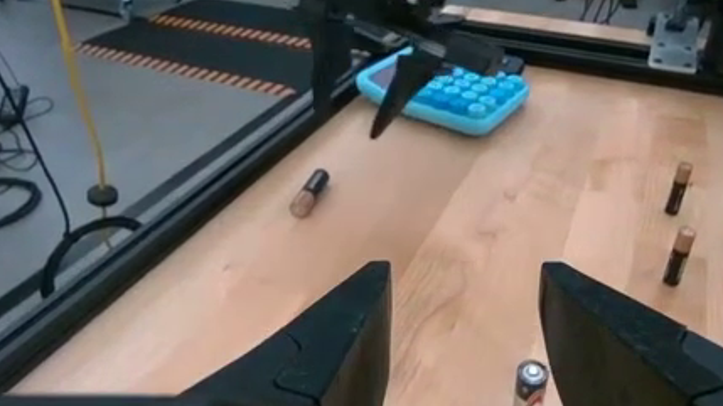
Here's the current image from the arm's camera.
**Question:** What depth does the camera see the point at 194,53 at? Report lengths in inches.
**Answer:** 117.7 inches

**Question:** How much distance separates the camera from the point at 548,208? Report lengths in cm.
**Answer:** 41.3 centimetres

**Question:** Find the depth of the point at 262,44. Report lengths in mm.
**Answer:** 3054 millimetres

